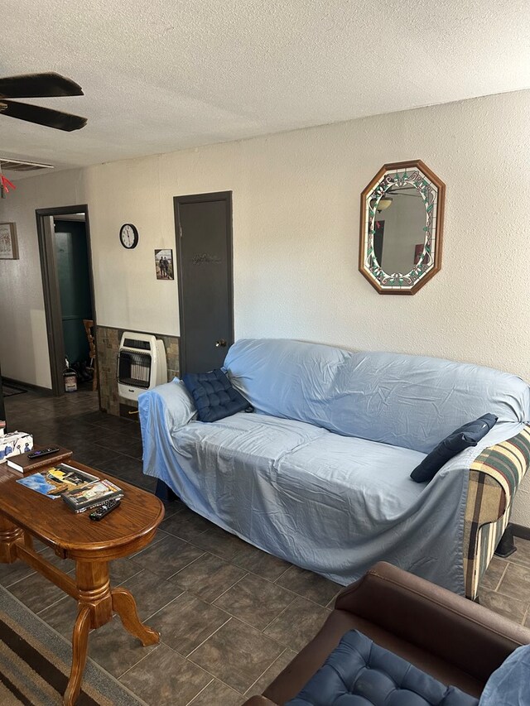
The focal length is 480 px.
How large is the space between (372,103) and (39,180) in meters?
3.92

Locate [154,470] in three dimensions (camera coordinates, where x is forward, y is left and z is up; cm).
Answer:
(316, 72, -77)

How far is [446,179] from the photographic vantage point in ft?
9.32

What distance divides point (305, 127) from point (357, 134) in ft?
1.23

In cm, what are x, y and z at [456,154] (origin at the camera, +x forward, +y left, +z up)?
(279, -111, 115)

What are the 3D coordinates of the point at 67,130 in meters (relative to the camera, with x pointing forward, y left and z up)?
(2.50, 1.02, 1.15)

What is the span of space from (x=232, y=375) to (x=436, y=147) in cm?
202

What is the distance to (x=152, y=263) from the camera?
4426 millimetres

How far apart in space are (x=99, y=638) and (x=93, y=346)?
455cm

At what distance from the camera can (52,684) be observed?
5.97 feet

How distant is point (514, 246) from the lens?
2.69m

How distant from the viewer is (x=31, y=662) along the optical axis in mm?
1916

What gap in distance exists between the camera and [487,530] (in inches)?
80.7

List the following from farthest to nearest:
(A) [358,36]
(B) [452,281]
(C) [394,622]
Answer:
(B) [452,281], (A) [358,36], (C) [394,622]

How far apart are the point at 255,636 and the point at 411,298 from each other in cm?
209

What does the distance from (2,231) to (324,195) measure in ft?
14.2

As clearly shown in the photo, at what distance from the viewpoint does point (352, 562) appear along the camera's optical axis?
234cm

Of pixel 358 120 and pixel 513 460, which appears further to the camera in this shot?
pixel 358 120

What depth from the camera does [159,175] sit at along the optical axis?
13.8 ft

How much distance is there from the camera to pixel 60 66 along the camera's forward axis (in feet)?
7.33

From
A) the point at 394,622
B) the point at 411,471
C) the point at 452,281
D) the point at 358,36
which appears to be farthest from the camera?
the point at 452,281

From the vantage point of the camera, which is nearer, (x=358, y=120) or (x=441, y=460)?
(x=441, y=460)
